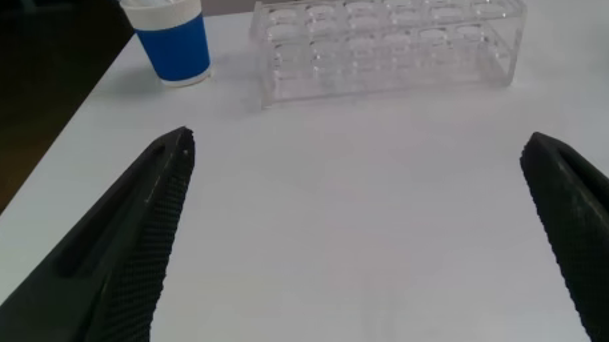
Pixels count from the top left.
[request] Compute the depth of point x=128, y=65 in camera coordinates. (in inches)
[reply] 20.6
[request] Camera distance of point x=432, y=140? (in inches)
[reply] 13.8
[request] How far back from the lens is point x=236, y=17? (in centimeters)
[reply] 59.0
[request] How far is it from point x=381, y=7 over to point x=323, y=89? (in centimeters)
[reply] 9.4
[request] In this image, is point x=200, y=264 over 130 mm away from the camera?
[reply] Yes
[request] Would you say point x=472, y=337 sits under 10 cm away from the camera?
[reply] No
